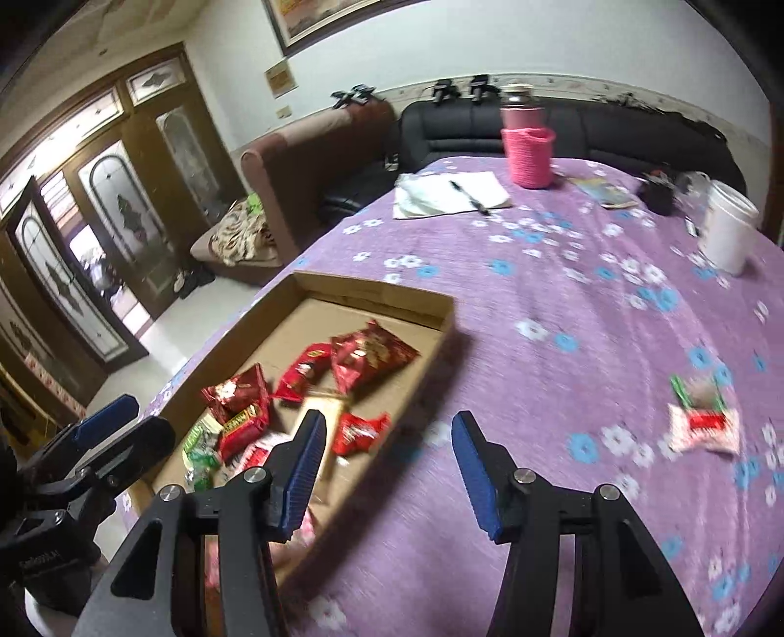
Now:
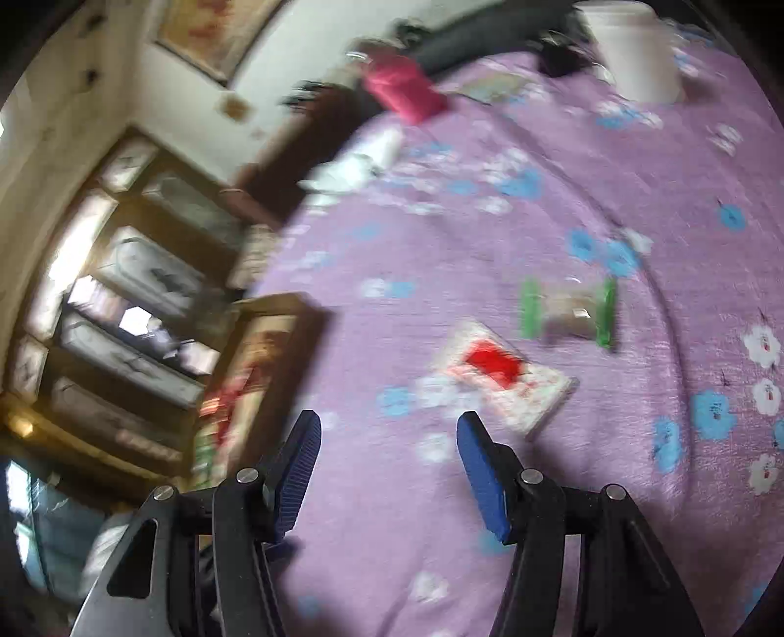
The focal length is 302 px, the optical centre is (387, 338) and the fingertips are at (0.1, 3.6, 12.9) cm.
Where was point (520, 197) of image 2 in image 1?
[652, 303]
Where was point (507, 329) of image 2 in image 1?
[665, 402]
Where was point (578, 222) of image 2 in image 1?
[700, 342]
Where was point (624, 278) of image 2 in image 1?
[727, 387]
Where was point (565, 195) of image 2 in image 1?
[693, 320]
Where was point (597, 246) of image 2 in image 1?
[710, 363]
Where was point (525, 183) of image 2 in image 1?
[657, 294]
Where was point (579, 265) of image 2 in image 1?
[697, 371]
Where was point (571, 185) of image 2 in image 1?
[693, 314]
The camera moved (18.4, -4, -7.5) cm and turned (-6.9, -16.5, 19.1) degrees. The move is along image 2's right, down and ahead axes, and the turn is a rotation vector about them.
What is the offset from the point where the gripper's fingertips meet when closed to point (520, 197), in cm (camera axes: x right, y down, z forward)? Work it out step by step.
In image 1: (652, 303)
Lens distortion: too large to triangulate
Depth ≈ 19.3 cm
Right of the camera ≈ 10.0 cm
Down from the camera ≈ -10.6 cm
From the fingertips = (right, down, depth) - fingertips = (10.0, -10.6, 19.3) - (0.1, 3.6, 12.9) = (9.9, -14.2, 6.4) cm
Between the fingers? no
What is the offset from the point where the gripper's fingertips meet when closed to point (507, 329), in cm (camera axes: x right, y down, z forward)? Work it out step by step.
In image 1: (665, 402)
Lens distortion: too large to triangulate
Depth ≈ 16.3 cm
Right of the camera ≈ 6.9 cm
Down from the camera ≈ -0.5 cm
From the fingertips = (right, down, depth) - fingertips = (6.9, -0.5, 16.3) - (0.1, 3.6, 12.9) = (6.8, -4.1, 3.4) cm
Between the fingers? no
